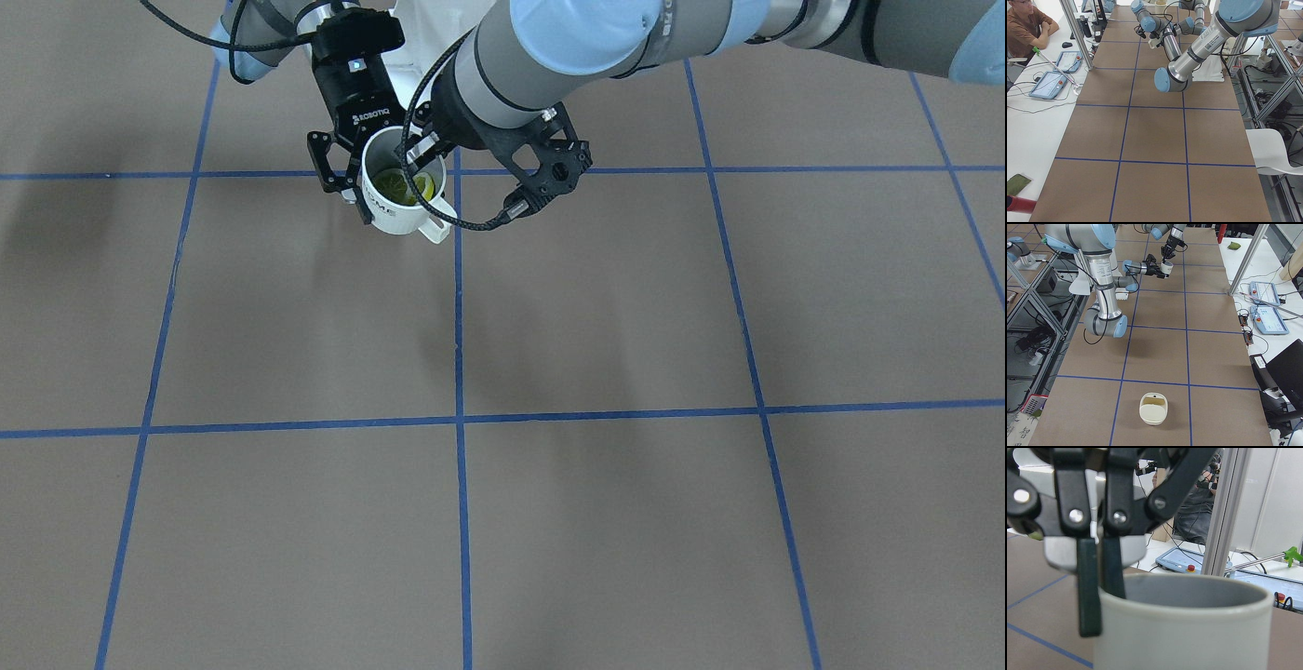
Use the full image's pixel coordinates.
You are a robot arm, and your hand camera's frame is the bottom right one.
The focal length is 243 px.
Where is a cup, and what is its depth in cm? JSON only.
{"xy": [1185, 638], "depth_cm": 9.1}
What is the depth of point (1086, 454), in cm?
10.5
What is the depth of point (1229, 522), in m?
0.617
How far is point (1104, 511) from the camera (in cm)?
10.4
